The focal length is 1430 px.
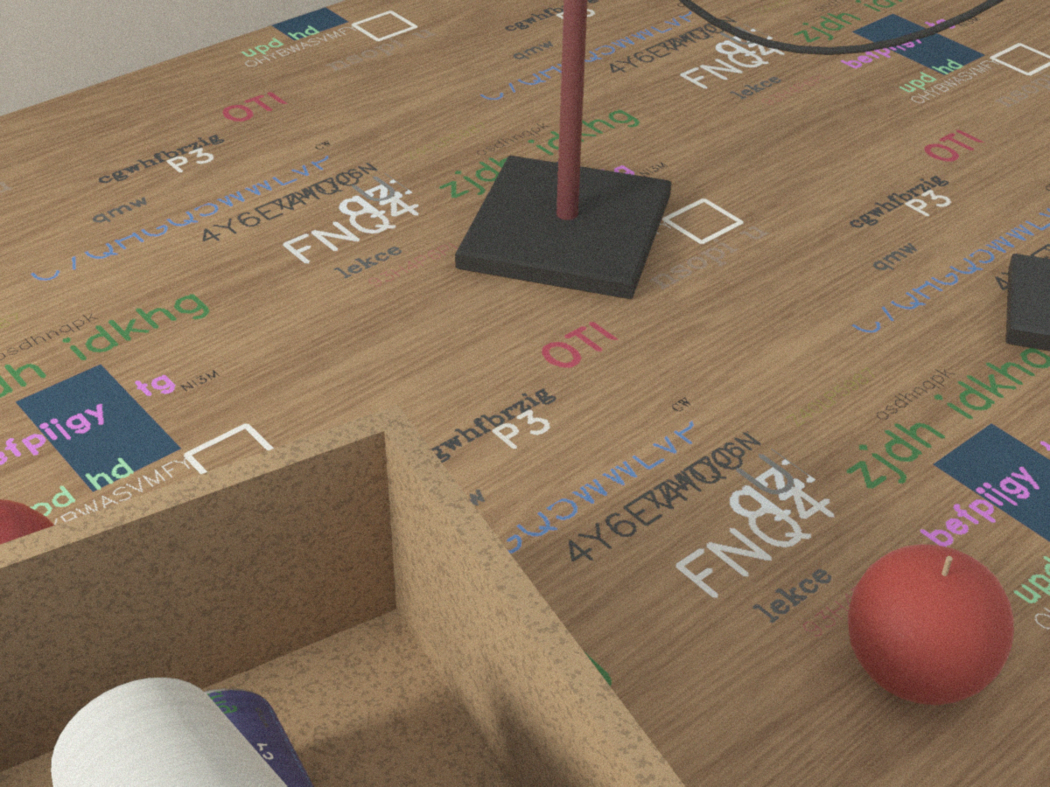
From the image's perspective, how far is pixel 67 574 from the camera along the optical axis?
0.572 meters

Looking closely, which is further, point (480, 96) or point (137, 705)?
point (480, 96)

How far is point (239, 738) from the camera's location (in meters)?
0.495

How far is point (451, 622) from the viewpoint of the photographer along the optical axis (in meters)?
0.619

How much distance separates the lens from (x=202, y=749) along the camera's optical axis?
0.472 m

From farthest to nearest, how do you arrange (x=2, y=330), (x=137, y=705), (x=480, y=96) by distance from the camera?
1. (x=480, y=96)
2. (x=2, y=330)
3. (x=137, y=705)

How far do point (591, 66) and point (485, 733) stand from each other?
638mm

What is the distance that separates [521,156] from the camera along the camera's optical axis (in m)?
0.985

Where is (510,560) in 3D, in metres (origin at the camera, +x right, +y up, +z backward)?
(-0.006, -0.066, -0.560)

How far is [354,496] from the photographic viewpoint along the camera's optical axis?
0.630 m

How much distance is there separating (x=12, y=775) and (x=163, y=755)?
189mm

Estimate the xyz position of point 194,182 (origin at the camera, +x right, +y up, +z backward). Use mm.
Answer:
(-227, 145, -983)

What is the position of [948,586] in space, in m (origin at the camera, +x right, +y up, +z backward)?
(0.185, -0.084, -0.624)

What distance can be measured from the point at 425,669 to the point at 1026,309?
17.28 inches

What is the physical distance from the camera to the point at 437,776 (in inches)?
24.46

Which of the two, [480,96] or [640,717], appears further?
[480,96]

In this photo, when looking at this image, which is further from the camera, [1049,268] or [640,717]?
[1049,268]

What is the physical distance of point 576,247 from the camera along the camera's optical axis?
90.4cm

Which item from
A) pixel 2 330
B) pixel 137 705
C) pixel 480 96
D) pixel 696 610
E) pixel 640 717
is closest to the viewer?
pixel 137 705

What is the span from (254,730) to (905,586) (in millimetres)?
286

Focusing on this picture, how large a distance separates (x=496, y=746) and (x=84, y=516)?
20.0cm

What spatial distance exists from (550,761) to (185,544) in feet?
0.577

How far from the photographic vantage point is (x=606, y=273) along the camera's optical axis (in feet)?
2.899
